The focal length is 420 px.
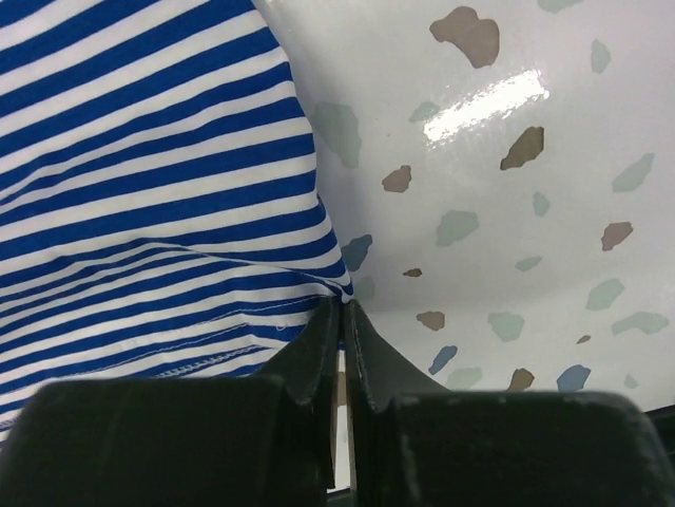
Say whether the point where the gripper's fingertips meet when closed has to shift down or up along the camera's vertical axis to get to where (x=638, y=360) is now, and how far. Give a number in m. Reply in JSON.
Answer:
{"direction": "down", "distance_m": 0.021}

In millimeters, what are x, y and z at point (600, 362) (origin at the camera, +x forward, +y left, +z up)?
(161, -100, -40)

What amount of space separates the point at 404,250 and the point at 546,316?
0.060 meters

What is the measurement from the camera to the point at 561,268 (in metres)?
0.142

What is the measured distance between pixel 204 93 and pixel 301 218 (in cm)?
4.4

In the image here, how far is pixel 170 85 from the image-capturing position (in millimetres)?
113

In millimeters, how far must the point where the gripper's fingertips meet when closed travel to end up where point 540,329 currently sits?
75

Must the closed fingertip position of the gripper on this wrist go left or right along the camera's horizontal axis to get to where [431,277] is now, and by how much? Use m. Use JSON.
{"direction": "right", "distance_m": 0.032}

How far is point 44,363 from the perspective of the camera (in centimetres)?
16.5

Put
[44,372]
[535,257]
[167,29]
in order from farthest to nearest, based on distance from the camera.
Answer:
[44,372]
[535,257]
[167,29]

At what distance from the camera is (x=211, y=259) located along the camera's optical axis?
140 mm

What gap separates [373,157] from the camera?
0.417 ft

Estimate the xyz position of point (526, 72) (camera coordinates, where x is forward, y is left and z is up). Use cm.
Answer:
(11.4, -5.0, 5.2)

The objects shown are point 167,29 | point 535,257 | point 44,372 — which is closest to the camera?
point 167,29

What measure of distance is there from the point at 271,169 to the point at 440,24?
6.0 cm

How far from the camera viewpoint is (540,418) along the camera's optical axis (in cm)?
3.2

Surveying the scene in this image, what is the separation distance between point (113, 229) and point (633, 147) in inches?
6.38

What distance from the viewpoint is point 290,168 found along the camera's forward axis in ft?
0.393

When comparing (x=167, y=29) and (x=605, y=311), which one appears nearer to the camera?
(x=167, y=29)

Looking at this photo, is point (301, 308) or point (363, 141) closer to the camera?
point (363, 141)

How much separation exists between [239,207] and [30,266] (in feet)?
0.256

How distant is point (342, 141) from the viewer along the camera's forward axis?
0.125 meters

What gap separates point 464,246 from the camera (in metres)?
0.140

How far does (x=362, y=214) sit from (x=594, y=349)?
10.5cm

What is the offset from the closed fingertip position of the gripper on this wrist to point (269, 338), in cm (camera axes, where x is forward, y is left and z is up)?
(0.4, 2.7, -1.1)

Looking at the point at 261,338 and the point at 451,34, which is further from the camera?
the point at 261,338

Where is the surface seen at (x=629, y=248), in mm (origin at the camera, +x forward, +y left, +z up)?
(137, -95, 4)
